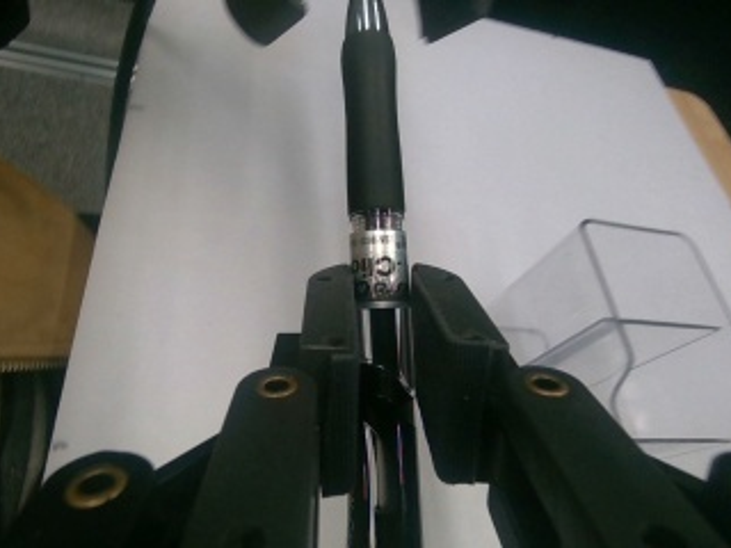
Which is the far one, the pen seen at <373, 126> or the point at <572, 418>?

The pen seen at <373, 126>

Which is the far one, the point at <684, 412> or the point at <67, 76>?

The point at <67, 76>

Which is the far one, the point at <106, 67> or the point at <428, 197>?

The point at <106, 67>

Which is the far one, the point at <87, 416> or the point at <419, 49>?

The point at <419, 49>

dist the pen seen at <373, 126> to the point at <684, 412>?

~7.7 in

Distance between the point at <572, 418> and the point at <67, 76> please

~56.2 in

